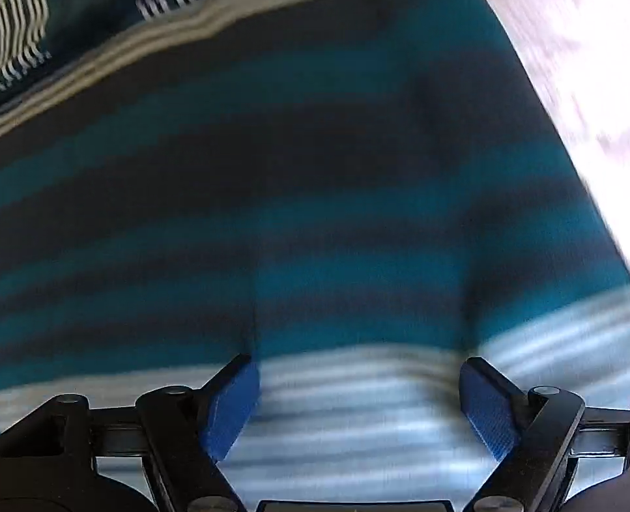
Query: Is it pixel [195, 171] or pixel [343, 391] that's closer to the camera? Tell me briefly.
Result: Pixel [343, 391] is closer to the camera.
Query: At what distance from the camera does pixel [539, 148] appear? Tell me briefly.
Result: The depth is 0.142 meters.
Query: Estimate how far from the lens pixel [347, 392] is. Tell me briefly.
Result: It's about 0.138 meters away.
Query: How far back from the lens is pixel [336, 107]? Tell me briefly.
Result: Close to 0.165 meters.
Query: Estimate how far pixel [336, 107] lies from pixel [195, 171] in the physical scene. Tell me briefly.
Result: Looks like 0.055 meters.
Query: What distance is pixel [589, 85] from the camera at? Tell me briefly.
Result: 0.148 meters from the camera.
